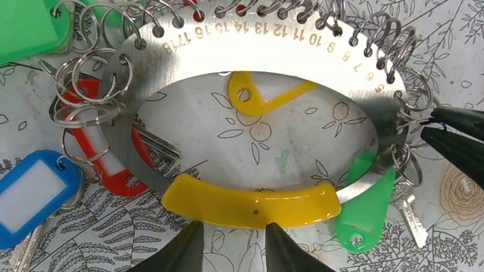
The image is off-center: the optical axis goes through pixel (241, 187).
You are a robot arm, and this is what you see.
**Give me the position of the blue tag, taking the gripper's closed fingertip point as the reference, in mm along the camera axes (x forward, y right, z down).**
[-23, -71, -21]

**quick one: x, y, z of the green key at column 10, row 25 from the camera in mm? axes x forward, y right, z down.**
[114, -80, -56]

